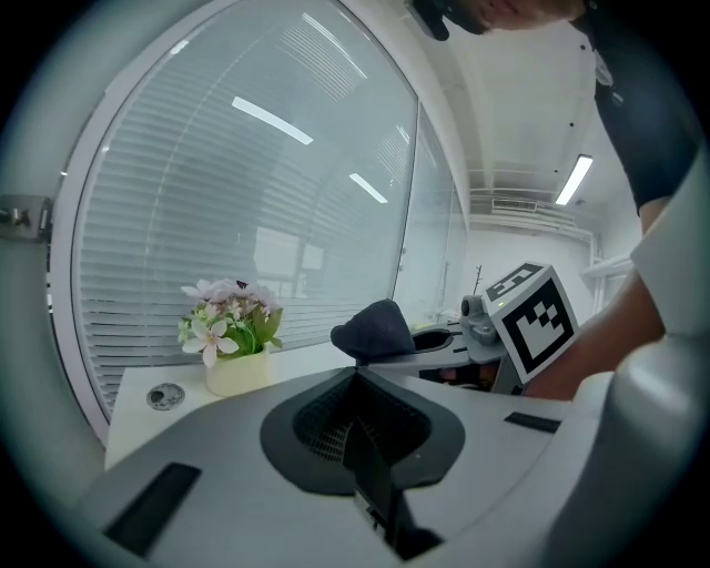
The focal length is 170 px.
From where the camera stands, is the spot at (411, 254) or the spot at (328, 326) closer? The spot at (328, 326).
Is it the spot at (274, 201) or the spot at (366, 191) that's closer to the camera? The spot at (274, 201).
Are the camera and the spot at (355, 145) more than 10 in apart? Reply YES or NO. YES.
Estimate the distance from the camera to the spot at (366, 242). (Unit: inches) 25.0 in.
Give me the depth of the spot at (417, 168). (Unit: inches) 33.3 in.
